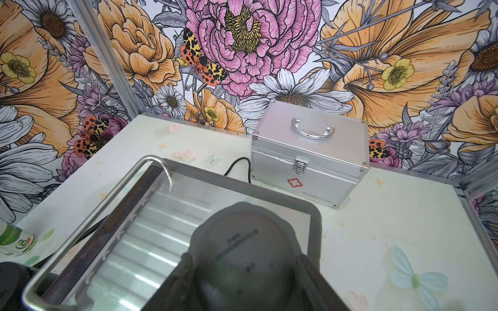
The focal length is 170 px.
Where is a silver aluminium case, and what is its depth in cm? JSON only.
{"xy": [310, 161], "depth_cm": 40.0}
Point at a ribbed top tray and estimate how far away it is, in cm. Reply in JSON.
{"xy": [150, 242], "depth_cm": 15.9}
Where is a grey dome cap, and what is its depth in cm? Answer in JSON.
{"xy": [243, 242], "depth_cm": 9.7}
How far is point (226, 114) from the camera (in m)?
0.638
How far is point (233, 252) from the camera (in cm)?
9.4
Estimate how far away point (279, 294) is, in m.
0.085
